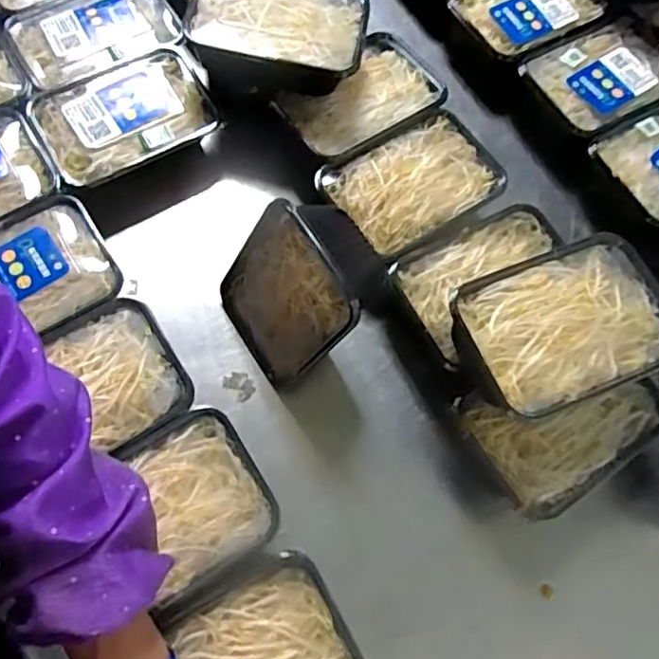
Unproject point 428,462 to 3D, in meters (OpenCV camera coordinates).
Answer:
(0.090, 0.123, 0.629)

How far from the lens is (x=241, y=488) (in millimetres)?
528

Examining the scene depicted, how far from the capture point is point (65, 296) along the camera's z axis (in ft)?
1.757

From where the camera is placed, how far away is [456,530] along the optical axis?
2.038ft

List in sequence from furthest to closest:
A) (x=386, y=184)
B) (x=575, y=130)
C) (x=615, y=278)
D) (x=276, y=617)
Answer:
(x=575, y=130) → (x=386, y=184) → (x=615, y=278) → (x=276, y=617)

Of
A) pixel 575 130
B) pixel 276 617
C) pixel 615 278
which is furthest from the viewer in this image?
pixel 575 130

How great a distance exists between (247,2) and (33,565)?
52.7 centimetres

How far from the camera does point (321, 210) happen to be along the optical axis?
1.671 ft

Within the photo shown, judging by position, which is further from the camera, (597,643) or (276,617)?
(597,643)

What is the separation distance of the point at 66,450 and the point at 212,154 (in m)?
0.431

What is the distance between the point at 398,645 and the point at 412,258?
0.347m

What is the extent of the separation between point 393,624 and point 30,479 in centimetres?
39.3

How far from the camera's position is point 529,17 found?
0.730 meters

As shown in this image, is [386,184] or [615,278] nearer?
[615,278]

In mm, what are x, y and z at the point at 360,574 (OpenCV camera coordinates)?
(24, 219, 604)

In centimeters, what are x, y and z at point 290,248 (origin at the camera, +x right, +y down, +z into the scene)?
(-3.3, -6.7, 50.4)

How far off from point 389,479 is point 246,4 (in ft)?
1.597

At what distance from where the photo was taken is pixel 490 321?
54.4cm

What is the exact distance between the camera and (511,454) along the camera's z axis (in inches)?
22.92

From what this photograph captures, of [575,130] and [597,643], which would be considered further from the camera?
[575,130]

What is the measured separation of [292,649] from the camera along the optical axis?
1.609 feet

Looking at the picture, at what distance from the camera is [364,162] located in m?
0.633

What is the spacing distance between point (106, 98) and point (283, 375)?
336mm
